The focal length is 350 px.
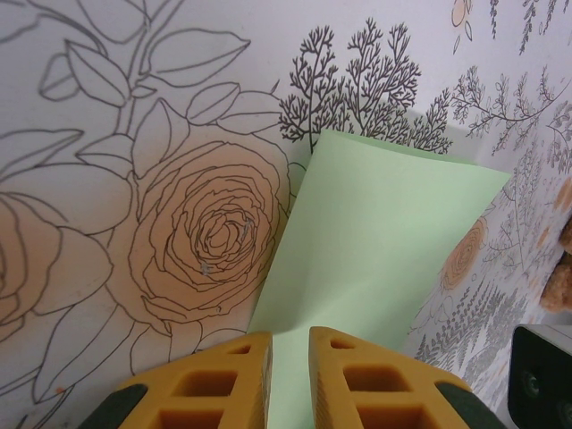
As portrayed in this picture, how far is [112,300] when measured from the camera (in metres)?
0.060

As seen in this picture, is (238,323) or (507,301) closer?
(238,323)

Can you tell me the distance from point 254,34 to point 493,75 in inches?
4.15

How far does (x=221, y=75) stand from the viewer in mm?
59

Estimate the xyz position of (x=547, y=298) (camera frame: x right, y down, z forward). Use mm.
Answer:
(312, 99, 410)

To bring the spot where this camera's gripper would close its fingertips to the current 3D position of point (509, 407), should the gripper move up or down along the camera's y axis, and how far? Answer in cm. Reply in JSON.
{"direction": "down", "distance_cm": 4.4}

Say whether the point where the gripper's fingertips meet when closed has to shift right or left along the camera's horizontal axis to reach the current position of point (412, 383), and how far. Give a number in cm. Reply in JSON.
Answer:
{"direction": "right", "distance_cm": 2.1}

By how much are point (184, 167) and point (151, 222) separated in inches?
0.43

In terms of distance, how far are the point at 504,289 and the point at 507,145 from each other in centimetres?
15.3

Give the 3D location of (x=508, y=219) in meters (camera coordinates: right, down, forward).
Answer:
(0.131, 0.003, 0.203)

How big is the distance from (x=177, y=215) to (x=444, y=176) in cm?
9.0

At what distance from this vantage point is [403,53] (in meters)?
0.088

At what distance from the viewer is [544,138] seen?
0.635 ft

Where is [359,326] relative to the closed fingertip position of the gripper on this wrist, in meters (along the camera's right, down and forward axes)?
(0.026, 0.005, 0.032)

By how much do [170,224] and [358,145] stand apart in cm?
4.7

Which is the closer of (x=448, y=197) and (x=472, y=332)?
(x=448, y=197)

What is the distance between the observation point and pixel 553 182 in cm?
24.7

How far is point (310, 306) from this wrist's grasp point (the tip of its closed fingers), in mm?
12

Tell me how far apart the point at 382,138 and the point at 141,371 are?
80 mm

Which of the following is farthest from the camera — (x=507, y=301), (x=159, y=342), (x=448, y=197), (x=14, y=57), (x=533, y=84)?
(x=507, y=301)

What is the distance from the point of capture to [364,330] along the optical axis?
129 mm

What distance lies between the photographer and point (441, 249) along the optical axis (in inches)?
5.61

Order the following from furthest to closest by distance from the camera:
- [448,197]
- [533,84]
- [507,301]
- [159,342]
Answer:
1. [507,301]
2. [533,84]
3. [448,197]
4. [159,342]

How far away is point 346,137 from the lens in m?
0.082

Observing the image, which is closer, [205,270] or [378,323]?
[205,270]

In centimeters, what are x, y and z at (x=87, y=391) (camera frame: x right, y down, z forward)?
(-3.6, 3.2, 6.4)

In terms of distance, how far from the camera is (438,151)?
0.119 m
